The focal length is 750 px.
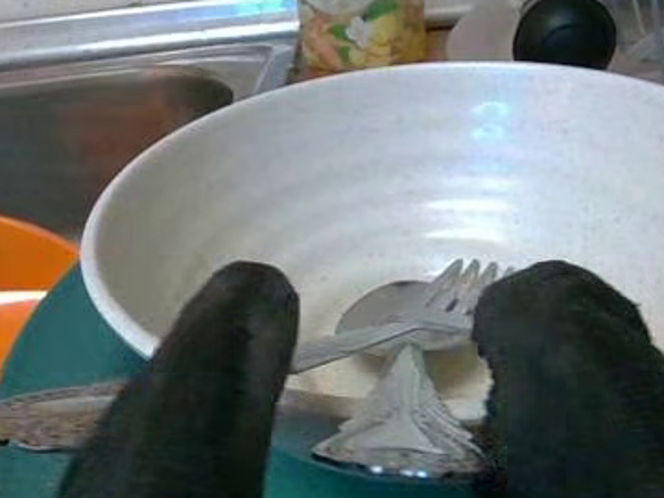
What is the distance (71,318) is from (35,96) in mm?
372

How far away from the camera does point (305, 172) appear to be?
24.4 cm

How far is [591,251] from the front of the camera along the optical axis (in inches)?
8.39

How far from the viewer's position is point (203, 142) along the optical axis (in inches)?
8.90

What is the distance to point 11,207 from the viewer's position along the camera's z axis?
0.572 m

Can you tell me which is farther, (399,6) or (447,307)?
(399,6)

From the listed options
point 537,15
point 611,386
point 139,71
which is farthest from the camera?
point 139,71

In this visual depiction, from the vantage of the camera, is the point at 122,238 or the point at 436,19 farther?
the point at 436,19

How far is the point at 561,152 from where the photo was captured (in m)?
0.225

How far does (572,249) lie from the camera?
0.715 ft

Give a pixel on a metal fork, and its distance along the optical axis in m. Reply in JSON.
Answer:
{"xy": [414, 310], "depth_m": 0.225}

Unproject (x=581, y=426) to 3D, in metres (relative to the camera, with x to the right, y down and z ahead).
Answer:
(0.024, 0.017, 0.071)

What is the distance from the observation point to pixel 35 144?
1.816ft

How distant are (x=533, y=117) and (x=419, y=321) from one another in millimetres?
74

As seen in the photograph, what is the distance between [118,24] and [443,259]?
431 millimetres

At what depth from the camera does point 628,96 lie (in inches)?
8.25

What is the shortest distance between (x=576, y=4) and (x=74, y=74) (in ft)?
1.184

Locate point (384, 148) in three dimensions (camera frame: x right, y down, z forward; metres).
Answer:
(0.017, -0.034, 0.248)
